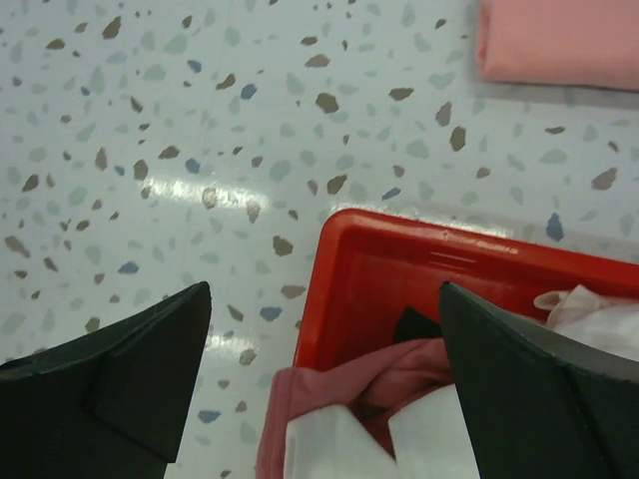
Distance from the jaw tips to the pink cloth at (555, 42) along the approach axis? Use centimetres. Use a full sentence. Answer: In the gripper's forward direction, the gap from the tips to the pink cloth at (555, 42) measures 20.1 cm.
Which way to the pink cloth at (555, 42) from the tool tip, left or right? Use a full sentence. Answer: The side of the gripper that the pink cloth at (555, 42) is on is the right.
